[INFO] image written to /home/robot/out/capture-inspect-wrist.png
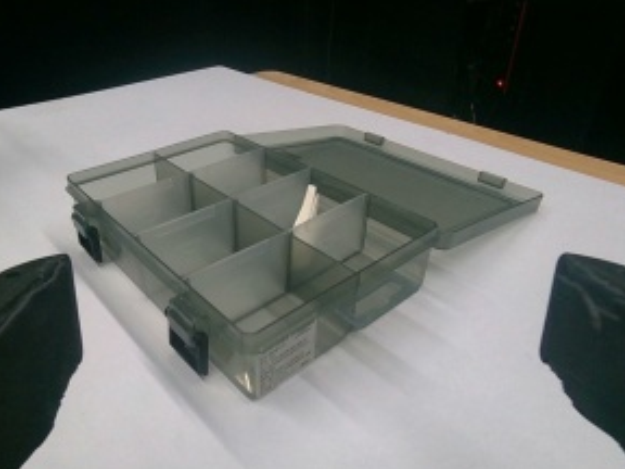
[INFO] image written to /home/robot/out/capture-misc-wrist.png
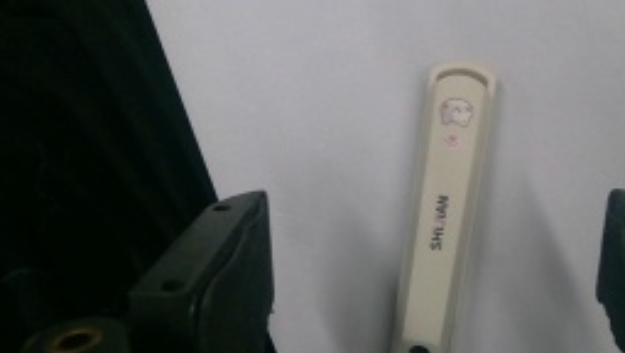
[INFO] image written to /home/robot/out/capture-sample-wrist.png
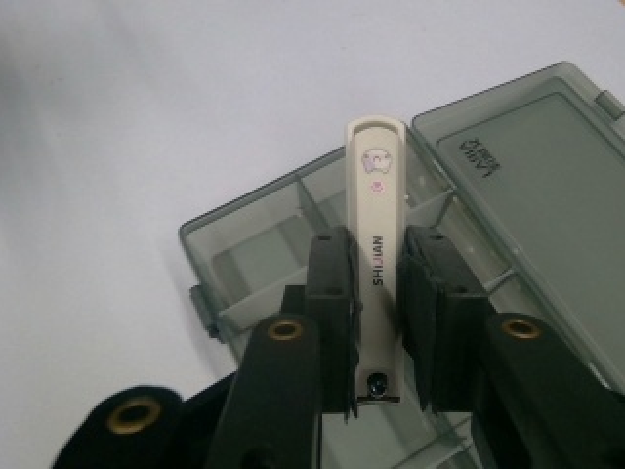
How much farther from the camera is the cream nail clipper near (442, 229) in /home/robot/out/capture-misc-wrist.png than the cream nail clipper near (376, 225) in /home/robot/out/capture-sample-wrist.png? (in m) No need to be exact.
0.02
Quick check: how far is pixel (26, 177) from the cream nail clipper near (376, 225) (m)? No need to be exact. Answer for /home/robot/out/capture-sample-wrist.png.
0.27
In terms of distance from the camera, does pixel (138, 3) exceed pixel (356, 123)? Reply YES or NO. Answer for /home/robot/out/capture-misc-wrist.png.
YES.
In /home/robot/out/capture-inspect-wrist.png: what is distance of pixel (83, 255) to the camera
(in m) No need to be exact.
0.29
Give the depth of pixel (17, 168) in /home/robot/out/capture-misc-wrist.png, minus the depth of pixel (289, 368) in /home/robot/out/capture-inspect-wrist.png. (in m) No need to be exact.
-0.05
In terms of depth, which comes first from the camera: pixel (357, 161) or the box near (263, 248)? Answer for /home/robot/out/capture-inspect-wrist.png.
box near (263, 248)
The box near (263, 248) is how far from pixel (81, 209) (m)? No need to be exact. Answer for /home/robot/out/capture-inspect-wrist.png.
0.12
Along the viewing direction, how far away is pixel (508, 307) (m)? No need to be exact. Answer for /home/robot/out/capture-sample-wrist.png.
0.20
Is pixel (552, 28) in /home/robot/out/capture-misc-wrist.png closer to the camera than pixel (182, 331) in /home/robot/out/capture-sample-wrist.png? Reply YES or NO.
YES.
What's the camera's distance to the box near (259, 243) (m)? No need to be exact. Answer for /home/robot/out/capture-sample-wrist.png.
0.25
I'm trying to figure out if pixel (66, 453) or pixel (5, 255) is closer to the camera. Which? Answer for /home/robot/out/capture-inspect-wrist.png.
pixel (66, 453)
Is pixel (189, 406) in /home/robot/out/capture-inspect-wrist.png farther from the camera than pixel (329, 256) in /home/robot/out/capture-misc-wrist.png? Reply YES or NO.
YES.
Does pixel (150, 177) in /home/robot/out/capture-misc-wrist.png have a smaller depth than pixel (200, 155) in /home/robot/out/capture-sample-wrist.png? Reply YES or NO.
YES.
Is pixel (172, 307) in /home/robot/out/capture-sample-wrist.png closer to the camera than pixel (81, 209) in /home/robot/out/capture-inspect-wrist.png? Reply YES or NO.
YES.
